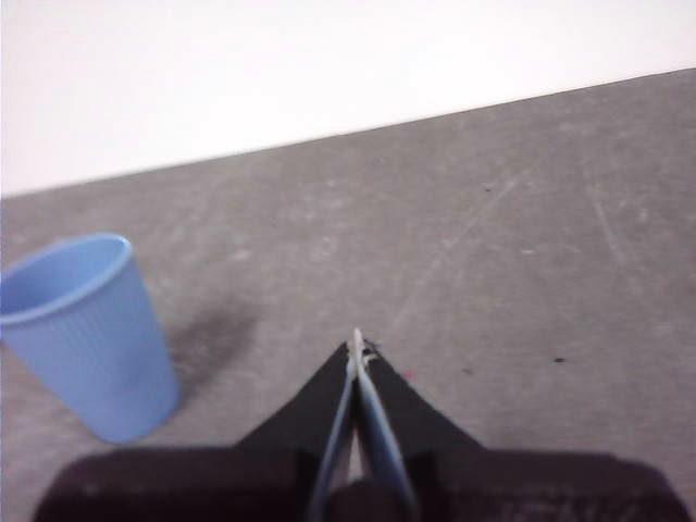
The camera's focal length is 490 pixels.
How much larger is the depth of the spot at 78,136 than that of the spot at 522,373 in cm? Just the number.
45.7

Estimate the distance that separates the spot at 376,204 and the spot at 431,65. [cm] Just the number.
27.7

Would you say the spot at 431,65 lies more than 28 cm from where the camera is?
Yes

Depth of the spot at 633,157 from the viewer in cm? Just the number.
47.8

